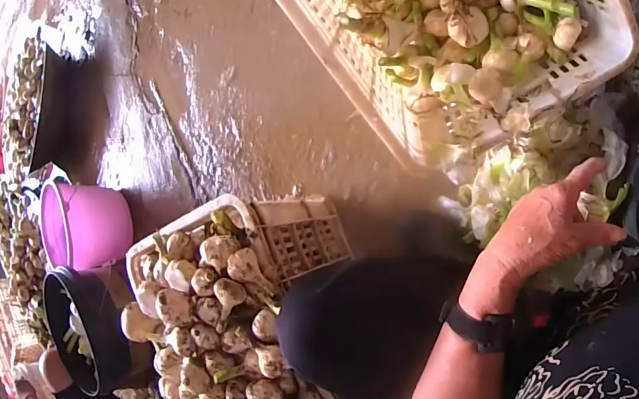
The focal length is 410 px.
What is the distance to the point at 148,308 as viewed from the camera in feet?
1.97

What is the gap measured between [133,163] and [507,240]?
3.330 feet

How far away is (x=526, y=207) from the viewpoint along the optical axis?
30.7 cm

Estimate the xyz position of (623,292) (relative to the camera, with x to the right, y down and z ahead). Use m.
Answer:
(0.288, 0.105, 0.312)

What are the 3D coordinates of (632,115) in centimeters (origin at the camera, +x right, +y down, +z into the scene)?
(50.2, -13.2, 50.4)

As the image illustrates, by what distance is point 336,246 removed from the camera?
0.75 m

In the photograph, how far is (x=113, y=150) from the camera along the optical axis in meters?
1.08

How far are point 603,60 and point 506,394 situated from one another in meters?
0.42

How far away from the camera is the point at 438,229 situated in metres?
0.67

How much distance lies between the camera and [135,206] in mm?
1048

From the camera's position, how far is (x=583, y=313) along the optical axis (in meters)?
0.33

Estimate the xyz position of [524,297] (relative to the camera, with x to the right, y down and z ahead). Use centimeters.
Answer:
(17.2, 9.1, 31.5)

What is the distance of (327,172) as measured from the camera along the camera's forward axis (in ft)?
2.64

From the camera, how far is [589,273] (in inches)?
21.93
